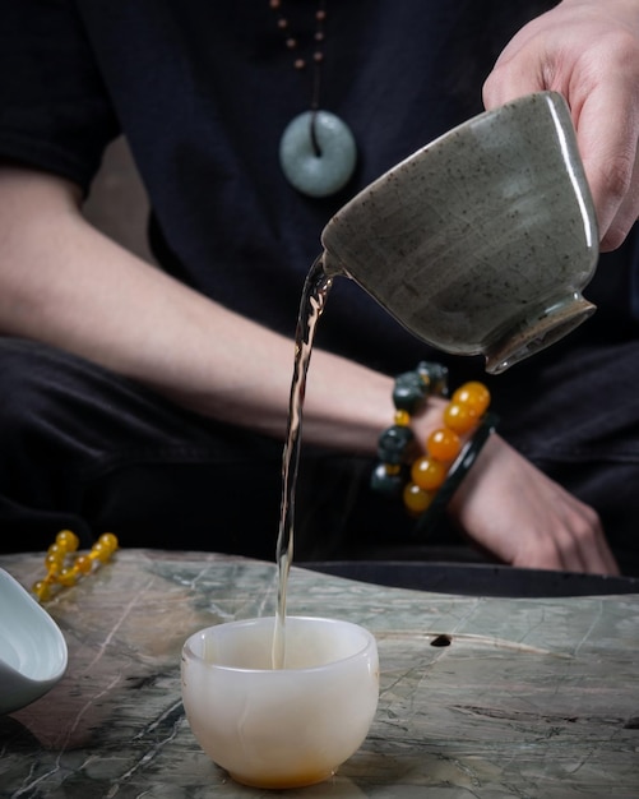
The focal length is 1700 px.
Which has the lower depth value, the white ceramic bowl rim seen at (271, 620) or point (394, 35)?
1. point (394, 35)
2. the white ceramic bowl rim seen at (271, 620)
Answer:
2
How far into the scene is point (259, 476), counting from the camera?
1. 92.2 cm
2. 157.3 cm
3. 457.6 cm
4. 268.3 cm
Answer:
1
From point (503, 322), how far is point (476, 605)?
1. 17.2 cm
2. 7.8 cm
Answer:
1
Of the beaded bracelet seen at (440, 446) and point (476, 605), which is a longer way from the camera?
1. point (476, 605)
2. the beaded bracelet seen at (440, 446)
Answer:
2
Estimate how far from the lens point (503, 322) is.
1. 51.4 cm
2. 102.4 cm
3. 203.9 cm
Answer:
1
